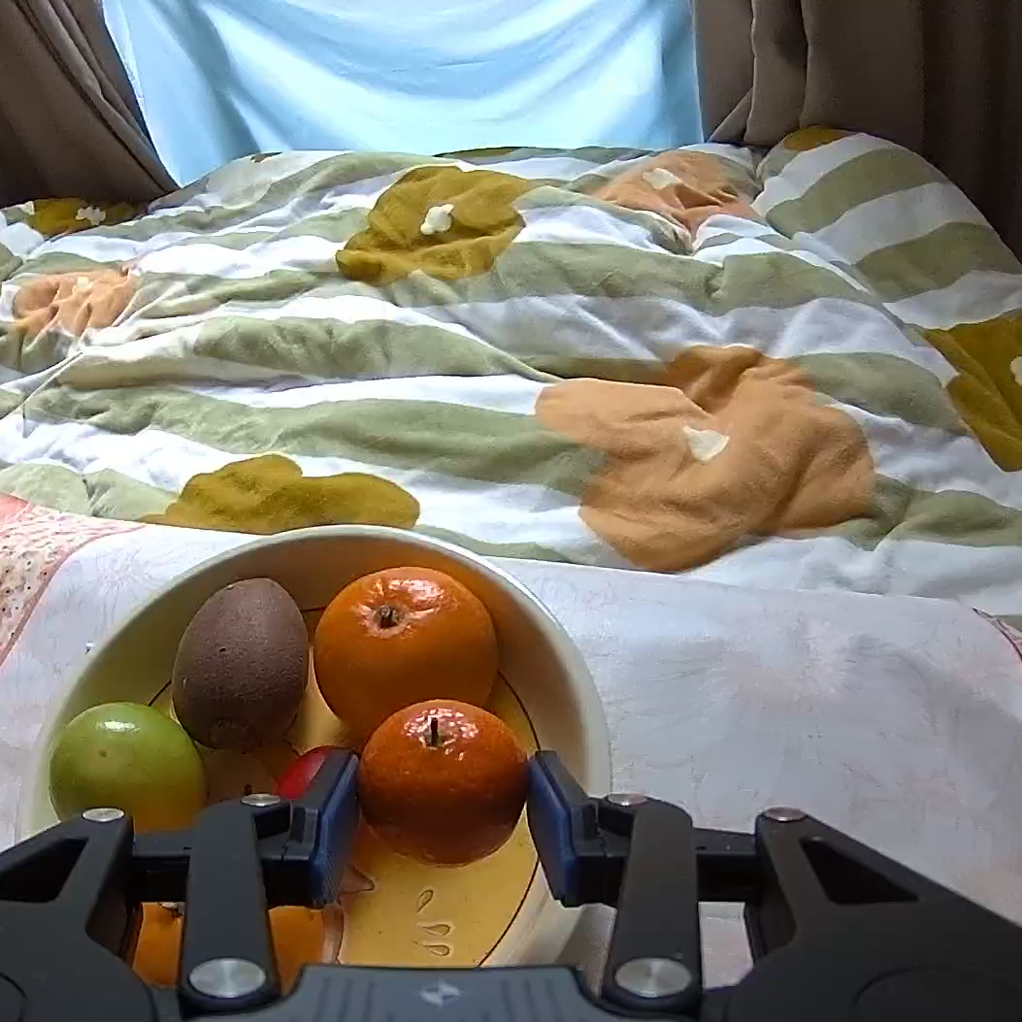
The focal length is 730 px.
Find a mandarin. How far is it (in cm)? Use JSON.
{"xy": [443, 782], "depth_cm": 12.7}
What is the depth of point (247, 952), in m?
0.062
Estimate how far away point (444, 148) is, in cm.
122.3
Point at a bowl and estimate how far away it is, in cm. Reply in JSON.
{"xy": [578, 671], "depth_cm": 21.4}
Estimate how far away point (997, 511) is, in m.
0.444
